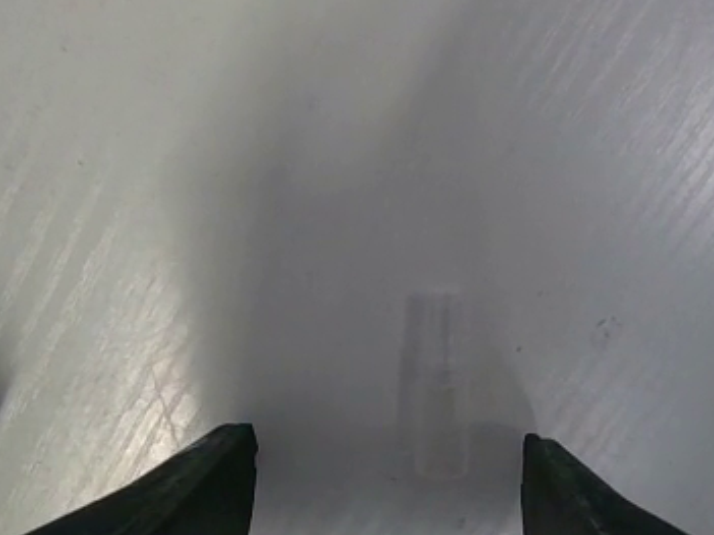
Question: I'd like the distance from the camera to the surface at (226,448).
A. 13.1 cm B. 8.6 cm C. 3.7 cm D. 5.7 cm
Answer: A.

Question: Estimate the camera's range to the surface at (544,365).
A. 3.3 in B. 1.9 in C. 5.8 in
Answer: C.

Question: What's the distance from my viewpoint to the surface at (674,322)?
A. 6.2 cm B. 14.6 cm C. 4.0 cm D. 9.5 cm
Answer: B.

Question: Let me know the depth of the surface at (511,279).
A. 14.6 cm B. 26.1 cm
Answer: A.

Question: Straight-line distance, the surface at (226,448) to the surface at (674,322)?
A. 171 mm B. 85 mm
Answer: B.

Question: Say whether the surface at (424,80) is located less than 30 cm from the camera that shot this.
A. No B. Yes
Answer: B.

